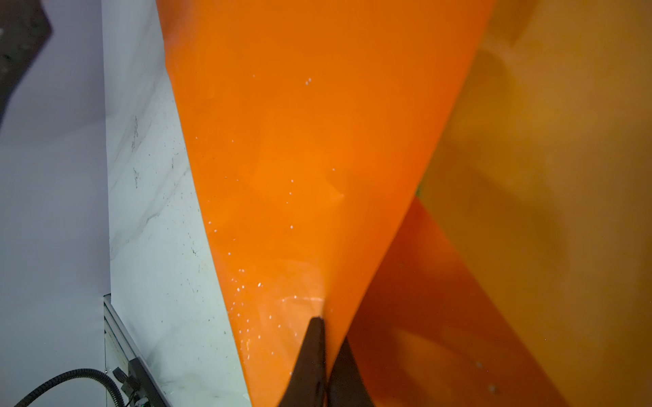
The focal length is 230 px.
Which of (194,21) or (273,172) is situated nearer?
(273,172)

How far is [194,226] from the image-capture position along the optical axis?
20.9cm

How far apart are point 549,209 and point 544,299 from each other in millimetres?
25

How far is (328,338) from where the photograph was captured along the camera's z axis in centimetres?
7.9

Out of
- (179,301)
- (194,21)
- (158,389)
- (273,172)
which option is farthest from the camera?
(158,389)

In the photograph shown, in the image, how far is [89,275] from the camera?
1.484 ft

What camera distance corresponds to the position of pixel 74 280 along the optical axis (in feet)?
1.434

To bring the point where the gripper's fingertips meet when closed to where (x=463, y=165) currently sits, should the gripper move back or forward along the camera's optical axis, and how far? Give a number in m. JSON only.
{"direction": "back", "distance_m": 0.018}

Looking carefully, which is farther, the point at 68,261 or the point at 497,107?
the point at 68,261

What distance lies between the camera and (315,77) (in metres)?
0.092

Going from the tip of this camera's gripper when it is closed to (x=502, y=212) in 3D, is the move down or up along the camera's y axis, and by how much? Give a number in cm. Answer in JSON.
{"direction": "up", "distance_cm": 4.6}

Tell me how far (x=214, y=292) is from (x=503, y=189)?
20.5cm

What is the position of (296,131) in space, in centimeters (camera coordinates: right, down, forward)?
(-1.1, -2.7, 10.1)

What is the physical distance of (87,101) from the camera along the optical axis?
424 mm

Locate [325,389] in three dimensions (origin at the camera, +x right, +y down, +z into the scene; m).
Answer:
(0.001, 0.053, 0.067)

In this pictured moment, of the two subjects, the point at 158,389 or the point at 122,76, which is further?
the point at 122,76

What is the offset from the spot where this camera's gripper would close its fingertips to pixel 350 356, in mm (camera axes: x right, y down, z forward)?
(10, -4, -24)

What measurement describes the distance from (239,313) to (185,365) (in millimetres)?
135

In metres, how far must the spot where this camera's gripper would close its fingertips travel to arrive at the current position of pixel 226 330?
0.127

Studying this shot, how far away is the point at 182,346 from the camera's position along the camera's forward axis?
9.40 inches

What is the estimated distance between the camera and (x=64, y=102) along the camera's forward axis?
0.402 meters

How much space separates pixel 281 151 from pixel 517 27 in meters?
0.091

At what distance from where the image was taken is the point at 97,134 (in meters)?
0.438

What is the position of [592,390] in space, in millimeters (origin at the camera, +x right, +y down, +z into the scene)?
(74, 50, 63)

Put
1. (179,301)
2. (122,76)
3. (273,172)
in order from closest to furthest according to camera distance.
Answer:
(273,172) → (179,301) → (122,76)

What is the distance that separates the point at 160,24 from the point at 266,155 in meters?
0.239

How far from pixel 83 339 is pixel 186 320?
444mm
